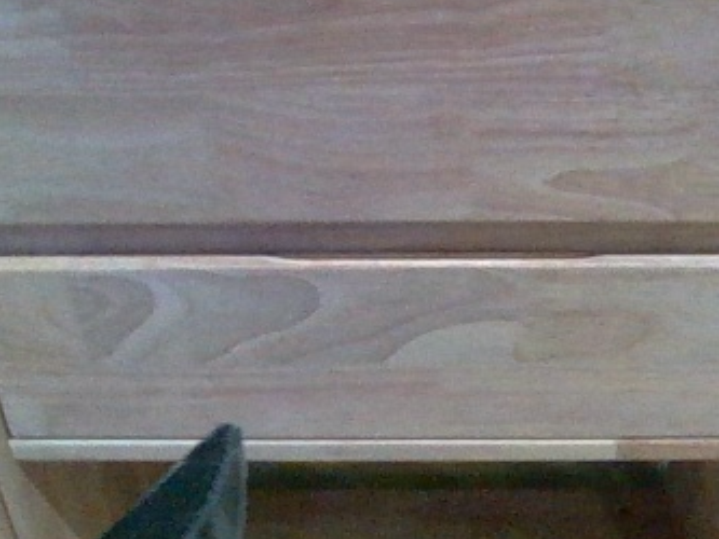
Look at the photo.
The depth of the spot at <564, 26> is 15.8 in.
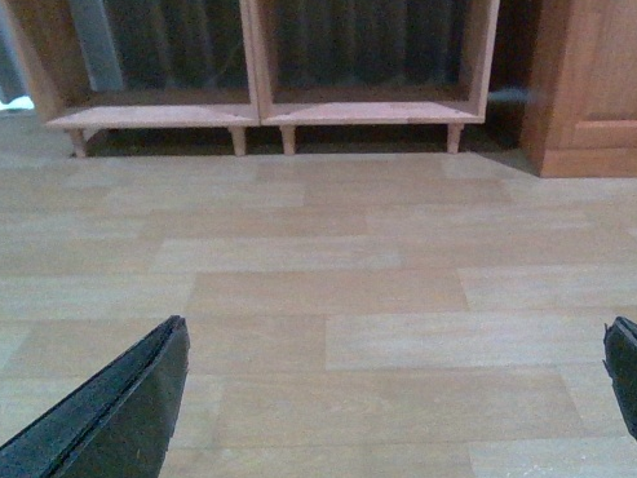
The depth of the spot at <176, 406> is 3.9 in.
